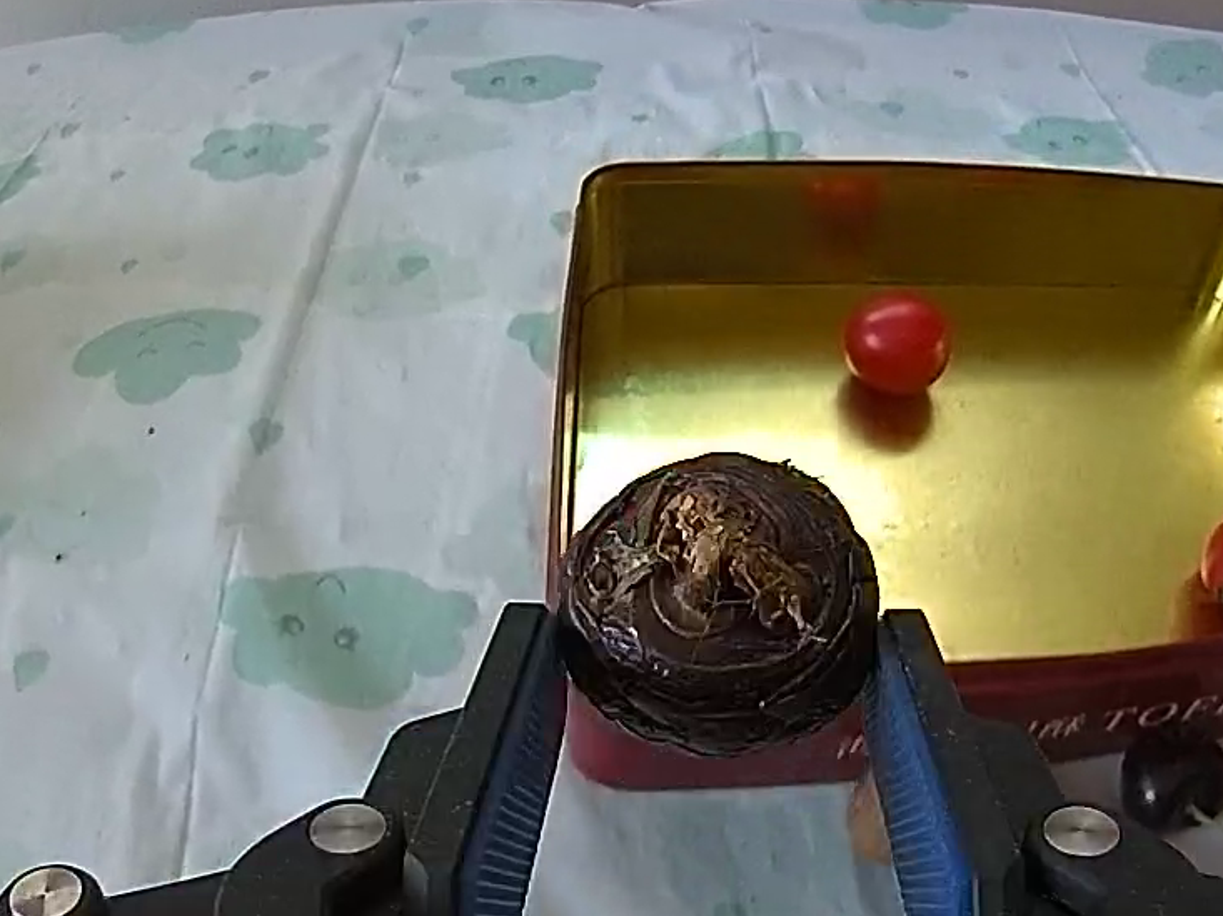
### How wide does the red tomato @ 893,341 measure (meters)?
roughly 0.031 m

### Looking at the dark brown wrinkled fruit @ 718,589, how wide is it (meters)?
roughly 0.036 m

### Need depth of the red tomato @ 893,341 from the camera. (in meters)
roughly 0.298 m

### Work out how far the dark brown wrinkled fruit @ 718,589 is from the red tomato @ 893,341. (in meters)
roughly 0.196 m

